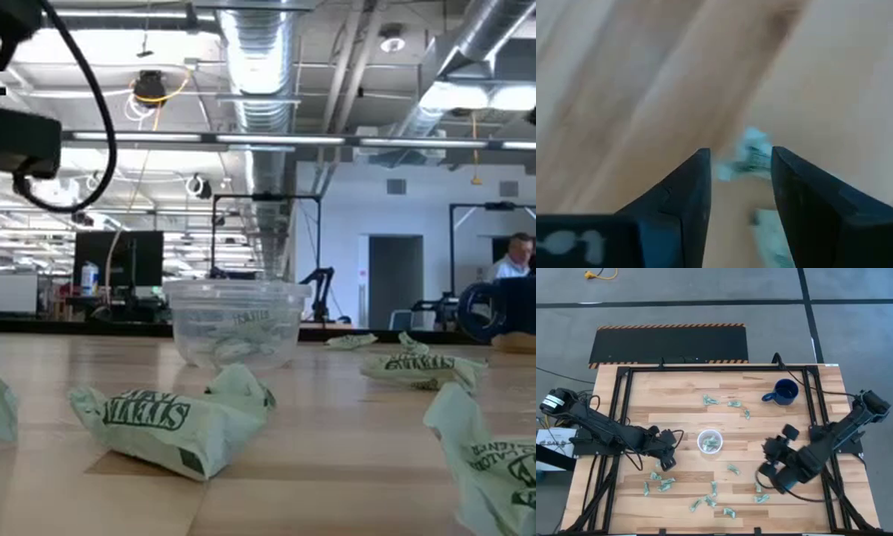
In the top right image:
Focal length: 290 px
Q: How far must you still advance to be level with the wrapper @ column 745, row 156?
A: about 0.026 m
